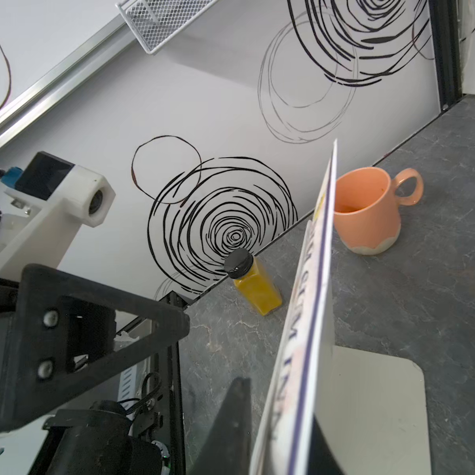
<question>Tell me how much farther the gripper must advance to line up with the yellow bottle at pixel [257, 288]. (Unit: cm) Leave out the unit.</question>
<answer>25.4</answer>
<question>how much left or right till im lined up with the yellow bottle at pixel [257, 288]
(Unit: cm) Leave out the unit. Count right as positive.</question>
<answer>-1.2</answer>
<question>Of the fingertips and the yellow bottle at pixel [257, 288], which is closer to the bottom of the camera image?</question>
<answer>the fingertips</answer>
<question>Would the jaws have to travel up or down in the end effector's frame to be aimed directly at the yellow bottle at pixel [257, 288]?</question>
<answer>down</answer>
